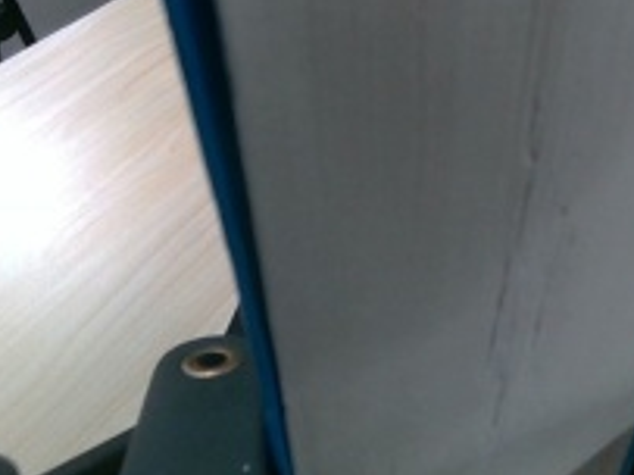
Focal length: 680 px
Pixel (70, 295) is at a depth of 343 mm.
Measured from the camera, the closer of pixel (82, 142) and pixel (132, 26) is pixel (82, 142).
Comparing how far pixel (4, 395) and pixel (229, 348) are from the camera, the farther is pixel (4, 395).
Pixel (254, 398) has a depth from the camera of 72 mm.
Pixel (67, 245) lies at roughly 367 mm from the camera.
